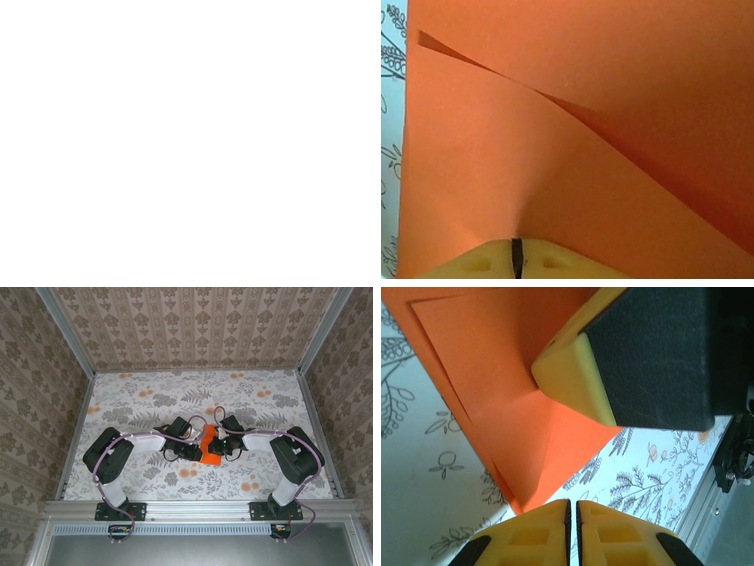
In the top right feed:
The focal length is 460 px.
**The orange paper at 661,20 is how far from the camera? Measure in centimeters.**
Around 6.6 cm.

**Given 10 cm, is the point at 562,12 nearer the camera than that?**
Yep.

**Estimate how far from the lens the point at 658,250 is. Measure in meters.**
Around 0.080 m.

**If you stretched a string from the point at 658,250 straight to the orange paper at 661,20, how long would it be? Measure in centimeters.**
Around 3.8 cm.

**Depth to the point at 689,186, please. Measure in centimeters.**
Around 7.4 cm.

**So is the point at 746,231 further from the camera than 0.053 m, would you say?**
Yep.

